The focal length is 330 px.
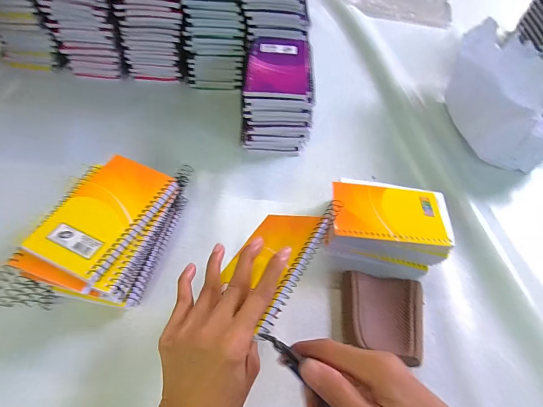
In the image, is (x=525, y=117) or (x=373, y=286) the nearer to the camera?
(x=373, y=286)

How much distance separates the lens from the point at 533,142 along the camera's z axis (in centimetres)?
44.6

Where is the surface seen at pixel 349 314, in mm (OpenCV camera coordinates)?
(84, 120, 356)

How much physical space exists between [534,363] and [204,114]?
552 millimetres

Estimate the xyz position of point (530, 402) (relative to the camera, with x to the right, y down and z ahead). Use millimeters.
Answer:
(254, 194, 322)

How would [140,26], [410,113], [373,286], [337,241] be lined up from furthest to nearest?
1. [410,113]
2. [140,26]
3. [337,241]
4. [373,286]

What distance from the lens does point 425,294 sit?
38.9 centimetres

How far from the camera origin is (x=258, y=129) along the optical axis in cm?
47.7

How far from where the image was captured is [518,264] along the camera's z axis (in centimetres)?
40.9

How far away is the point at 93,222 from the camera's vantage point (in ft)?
1.054

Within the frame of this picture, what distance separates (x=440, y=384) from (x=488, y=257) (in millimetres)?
173

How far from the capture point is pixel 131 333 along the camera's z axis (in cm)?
34.3

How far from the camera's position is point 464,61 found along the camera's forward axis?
1.787 ft

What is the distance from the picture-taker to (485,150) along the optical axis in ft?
1.650

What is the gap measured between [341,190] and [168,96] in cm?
37.0

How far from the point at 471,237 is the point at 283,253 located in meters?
0.298

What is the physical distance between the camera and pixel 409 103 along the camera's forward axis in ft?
1.947

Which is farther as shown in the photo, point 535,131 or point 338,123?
point 338,123

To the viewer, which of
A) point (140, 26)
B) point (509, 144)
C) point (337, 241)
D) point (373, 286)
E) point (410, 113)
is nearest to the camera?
point (373, 286)

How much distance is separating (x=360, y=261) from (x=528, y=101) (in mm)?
311

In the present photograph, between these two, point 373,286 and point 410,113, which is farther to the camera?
point 410,113

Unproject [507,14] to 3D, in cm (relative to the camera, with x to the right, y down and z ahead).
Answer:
(60.2, -48.3, 84.2)

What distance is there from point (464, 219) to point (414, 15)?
61.6 centimetres
